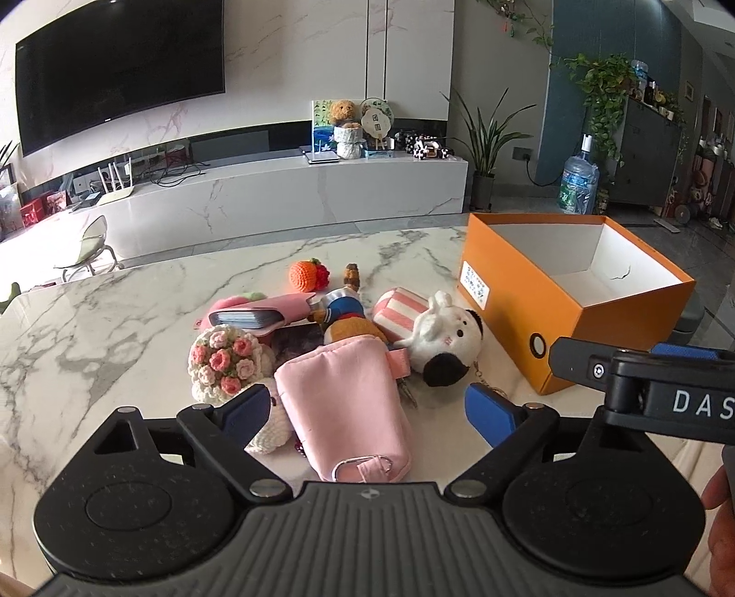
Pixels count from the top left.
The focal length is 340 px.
### On a mirror-reversed display of this view, which side of the crocheted flower bouquet would the pink pouch show up on, left or right?
left

### If the crocheted flower bouquet and the orange knitted fruit at (303,275) were slid sideways until both sat on one line of sight from the camera, which would block the view of the other, the orange knitted fruit at (303,275) or the crocheted flower bouquet?
the crocheted flower bouquet

### Is the pink card holder at (257,317) neither left of the centre nor in the exact middle of the photo?
no

### If the camera image is displayed rotated a half-turn, which side, right or left, would the crocheted flower bouquet be on relative to the pink pouch?
right

### With a depth crop keeping only points farther than some threshold, which of the orange knitted fruit at (303,275) or the crocheted flower bouquet could be kept while the other is removed?
the orange knitted fruit

